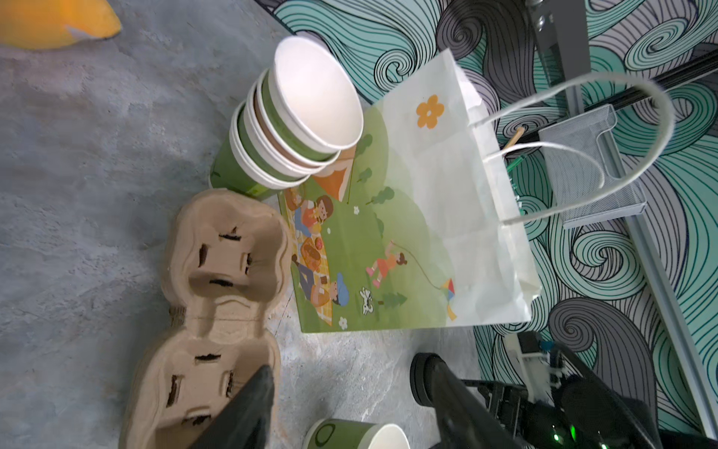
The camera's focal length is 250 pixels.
Q1. To set a block down between the green cup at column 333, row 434 and the brown cup carrier in the image, which side of the green cup should it go on, left or right?
(a) right
(b) left
A1. (b) left

Q2. Which side edge of the image is the brown cup carrier not nearer to than the green cup, right or left?
(a) right
(b) left
A2. (a) right

